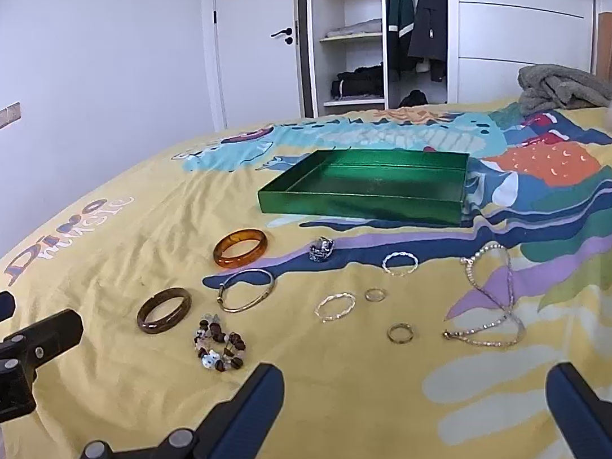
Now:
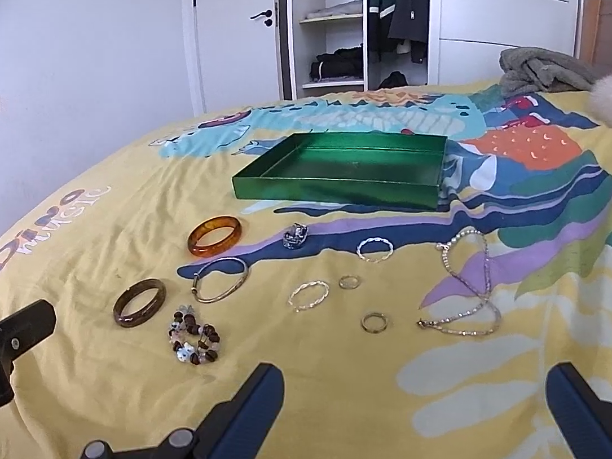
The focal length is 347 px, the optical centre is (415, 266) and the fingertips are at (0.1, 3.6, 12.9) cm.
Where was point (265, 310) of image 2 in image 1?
[292, 321]
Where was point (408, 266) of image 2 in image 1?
[432, 280]
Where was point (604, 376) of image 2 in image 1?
out of view
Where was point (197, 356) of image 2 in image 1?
[222, 363]
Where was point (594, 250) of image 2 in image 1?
out of view
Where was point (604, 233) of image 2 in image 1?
out of view
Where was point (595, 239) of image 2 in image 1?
out of view
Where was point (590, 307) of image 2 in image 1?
[611, 318]
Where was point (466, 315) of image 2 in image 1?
[490, 326]
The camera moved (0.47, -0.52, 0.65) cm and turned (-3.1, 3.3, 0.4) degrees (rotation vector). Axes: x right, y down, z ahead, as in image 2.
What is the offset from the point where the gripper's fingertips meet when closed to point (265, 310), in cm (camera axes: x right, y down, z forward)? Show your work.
In image 1: (292, 321)
Lens distortion: small
Corrected for the turn = (292, 321) rotated by (3.1, -3.3, -0.4) degrees = (270, 304)
Parallax in y = 304 − 310 = -6 px, too small to triangulate
Depth ≈ 29.2 cm
Right of the camera ≈ -13.5 cm
Down from the camera ≈ 4.1 cm
Offset = (right, down, depth) − fingertips = (-13.5, 4.1, 29.2) − (0.1, 3.6, 12.9) = (-13.6, 0.5, 16.3) cm
Is that point where the fingertips would close? no
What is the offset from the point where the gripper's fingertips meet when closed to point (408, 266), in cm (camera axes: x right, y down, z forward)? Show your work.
In image 1: (432, 280)
Lens distortion: small
Corrected for the turn = (432, 280) rotated by (3.1, -3.3, -0.4) degrees = (412, 261)
Parallax in y = 261 − 266 = -5 px, too small to triangulate
Depth ≈ 34.1 cm
Right of the camera = (x − centre x) × depth / focal length = (408 − 415) × 34.1 / 347 = -0.7 cm
Down from the camera = (y − centre y) × depth / focal length = (266 − 266) × 34.1 / 347 = 0.0 cm
Offset = (right, down, depth) − fingertips = (-0.7, 0.0, 34.1) − (0.1, 3.6, 12.9) = (-0.8, -3.6, 21.2) cm
Is that point where the fingertips would close? no
